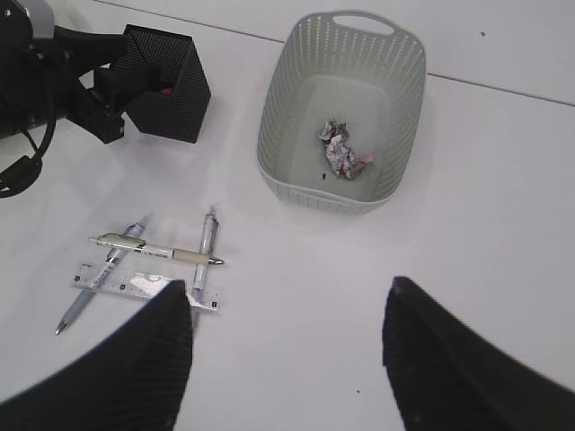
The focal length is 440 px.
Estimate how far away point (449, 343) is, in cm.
8.4
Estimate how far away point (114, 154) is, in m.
0.533
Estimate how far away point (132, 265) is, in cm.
48.9
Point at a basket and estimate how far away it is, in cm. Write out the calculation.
Pixel: (270, 135)
Edge pixels: (268, 92), (417, 129)
Size in pixels = sqrt((417 - 268)^2 + (129 - 92)^2) = 154 px
Real size: about 16.0 cm
Depth = focal length * real size / size in pixels = 440 * 16.0 / 154 = 45.7 cm
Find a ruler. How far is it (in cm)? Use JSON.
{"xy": [145, 285], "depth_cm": 48.0}
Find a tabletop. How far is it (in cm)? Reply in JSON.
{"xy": [503, 206], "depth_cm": 51.1}
